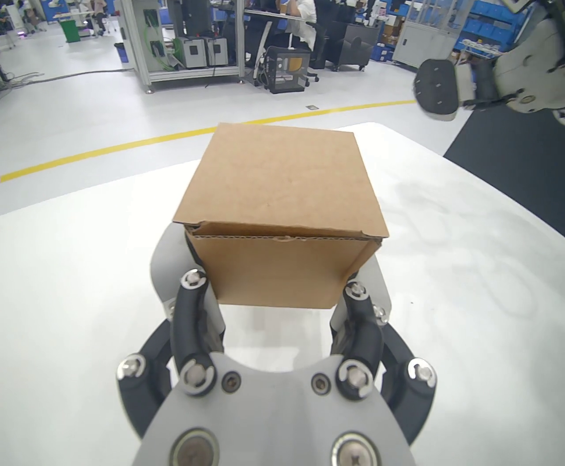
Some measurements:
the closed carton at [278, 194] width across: 3.2 inches
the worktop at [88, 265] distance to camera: 8.2 inches
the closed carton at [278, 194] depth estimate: 3.5 inches
